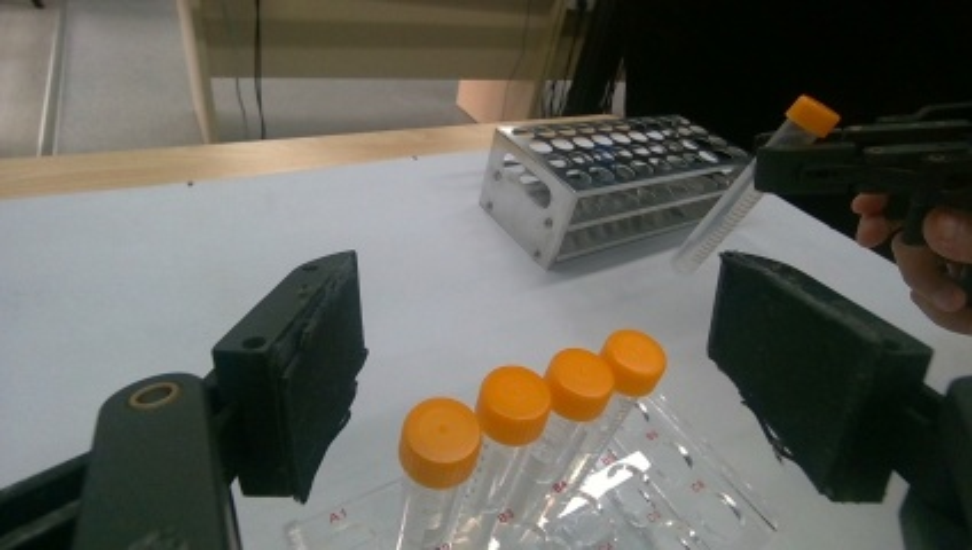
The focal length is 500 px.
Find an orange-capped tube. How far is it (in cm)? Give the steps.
Position in the image: (441, 441)
Edge pixels: (406, 472), (470, 474)
Size in pixels = sqrt((470 - 406)**2 + (474 - 472)**2) = 64 px
Physical size ~ 1.6 cm
Depth = focal length * physical size / size in pixels = 500 * 1.6 / 64 = 12.5 cm
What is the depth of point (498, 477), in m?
0.153
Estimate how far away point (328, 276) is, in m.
0.085
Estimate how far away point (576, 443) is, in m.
0.171
